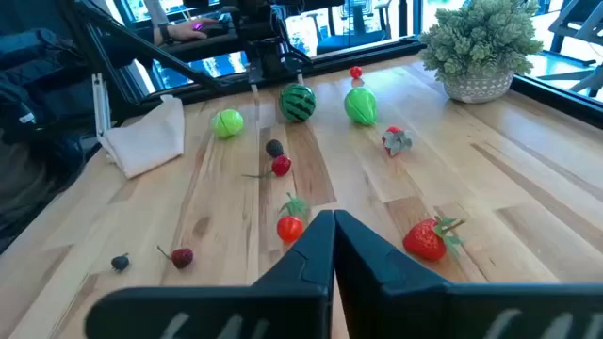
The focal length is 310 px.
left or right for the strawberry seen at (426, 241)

right

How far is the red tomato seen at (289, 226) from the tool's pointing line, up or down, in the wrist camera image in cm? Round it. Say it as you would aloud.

ten centimetres down

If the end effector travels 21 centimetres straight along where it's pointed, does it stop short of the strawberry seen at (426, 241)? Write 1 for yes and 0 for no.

0

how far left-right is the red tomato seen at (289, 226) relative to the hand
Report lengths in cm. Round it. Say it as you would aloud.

three centimetres left

